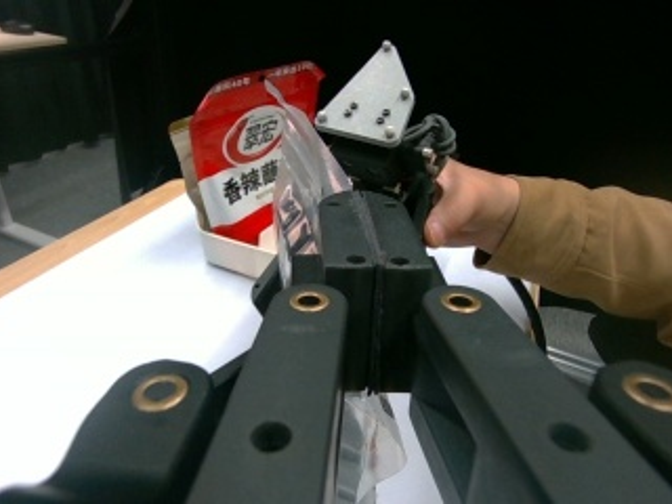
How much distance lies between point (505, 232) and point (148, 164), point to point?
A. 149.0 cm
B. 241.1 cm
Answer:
A. 149.0 cm
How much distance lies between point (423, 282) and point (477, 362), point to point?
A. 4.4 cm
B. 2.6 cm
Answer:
B. 2.6 cm
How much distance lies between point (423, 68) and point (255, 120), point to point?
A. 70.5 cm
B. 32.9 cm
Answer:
A. 70.5 cm
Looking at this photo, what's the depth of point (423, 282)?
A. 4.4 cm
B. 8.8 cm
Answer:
B. 8.8 cm
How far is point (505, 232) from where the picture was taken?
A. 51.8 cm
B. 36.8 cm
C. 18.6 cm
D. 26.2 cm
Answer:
B. 36.8 cm
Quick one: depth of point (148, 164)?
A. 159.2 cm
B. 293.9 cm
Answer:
A. 159.2 cm
